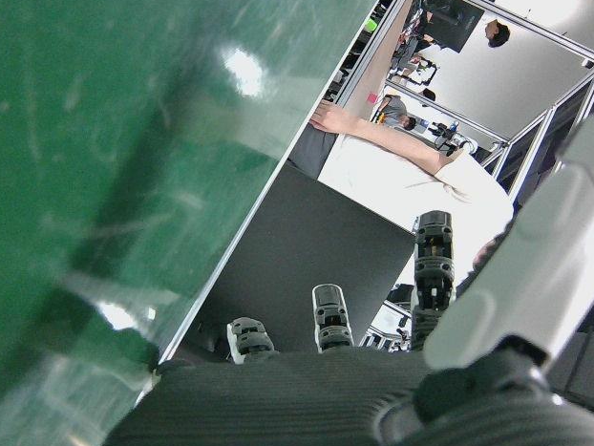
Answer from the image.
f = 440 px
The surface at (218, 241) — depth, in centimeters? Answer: 21.2 centimeters
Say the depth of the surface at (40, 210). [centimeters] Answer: 6.9 centimeters
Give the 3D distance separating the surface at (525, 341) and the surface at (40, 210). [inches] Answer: 3.0 inches
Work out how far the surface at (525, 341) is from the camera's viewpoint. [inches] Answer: 2.5 inches
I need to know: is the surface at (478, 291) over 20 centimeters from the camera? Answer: no
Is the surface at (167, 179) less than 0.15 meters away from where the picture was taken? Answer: yes
